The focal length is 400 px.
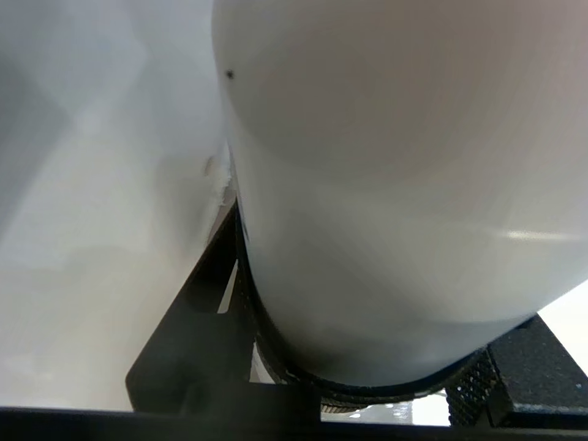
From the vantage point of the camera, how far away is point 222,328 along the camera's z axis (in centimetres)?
7.8

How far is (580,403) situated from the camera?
69 millimetres

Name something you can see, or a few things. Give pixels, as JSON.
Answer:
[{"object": "smooth white rounded bottle", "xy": [435, 154]}]

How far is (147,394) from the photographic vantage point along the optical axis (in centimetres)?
6.9

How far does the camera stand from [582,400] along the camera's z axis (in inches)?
2.73
